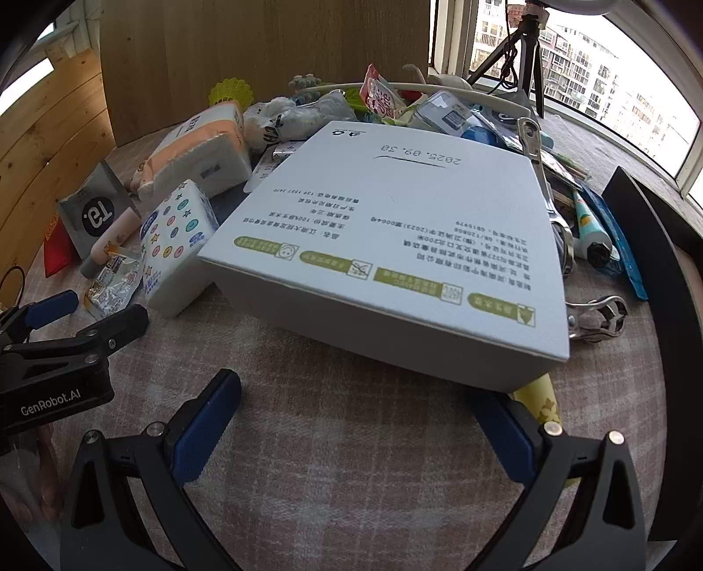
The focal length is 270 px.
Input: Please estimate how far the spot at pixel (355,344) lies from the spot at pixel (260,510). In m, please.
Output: 0.09 meters
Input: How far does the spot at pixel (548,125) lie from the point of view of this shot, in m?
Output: 0.29 meters
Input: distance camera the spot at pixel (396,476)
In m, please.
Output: 0.09 meters
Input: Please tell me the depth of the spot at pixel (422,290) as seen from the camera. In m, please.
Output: 0.06 meters
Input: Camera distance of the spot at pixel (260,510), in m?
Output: 0.08 meters
